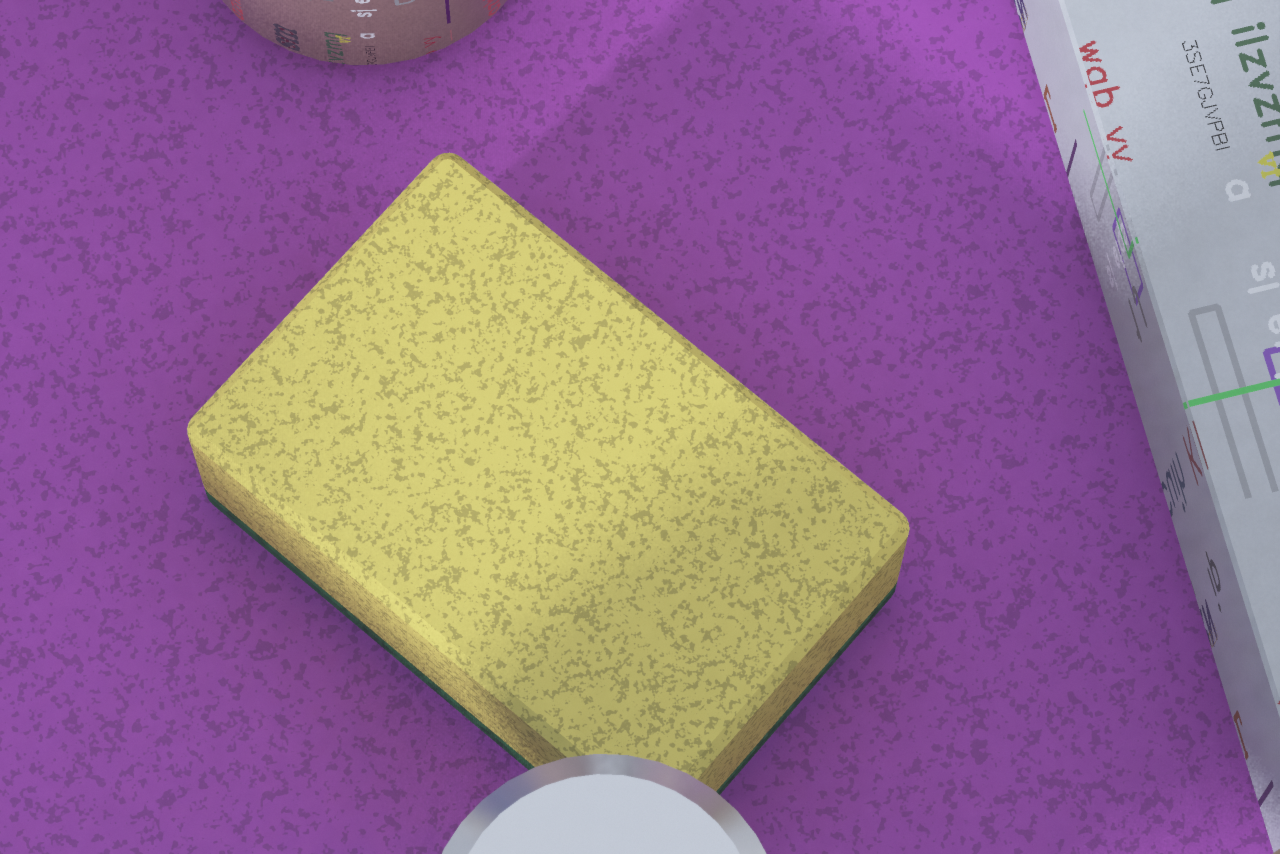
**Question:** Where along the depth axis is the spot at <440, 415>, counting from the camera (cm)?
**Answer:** 74.3cm

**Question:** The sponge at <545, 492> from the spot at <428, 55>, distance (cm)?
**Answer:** 10.8cm

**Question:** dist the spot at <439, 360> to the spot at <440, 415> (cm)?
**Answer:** 1.0cm

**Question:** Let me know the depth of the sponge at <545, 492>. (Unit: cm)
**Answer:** 73.8cm

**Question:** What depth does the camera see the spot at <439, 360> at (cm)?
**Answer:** 74.6cm

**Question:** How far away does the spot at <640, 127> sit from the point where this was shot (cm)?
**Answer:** 80.1cm

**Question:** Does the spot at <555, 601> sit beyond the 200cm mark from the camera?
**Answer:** no

